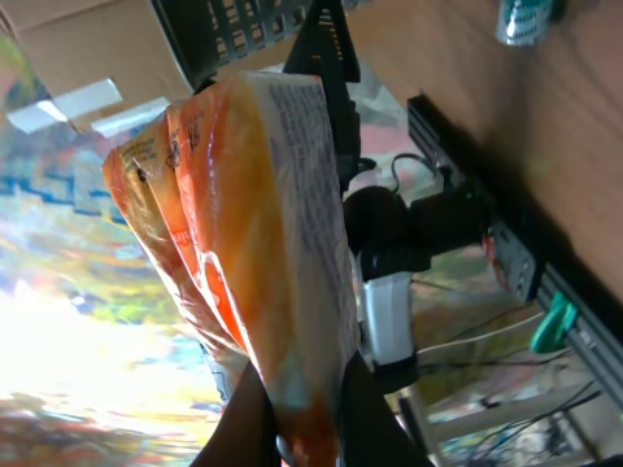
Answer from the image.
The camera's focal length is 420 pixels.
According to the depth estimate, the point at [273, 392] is 0.073 meters from the camera.
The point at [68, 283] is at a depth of 1.177 meters.
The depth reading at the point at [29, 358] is 1.385 meters.
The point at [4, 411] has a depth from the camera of 1.582 meters.
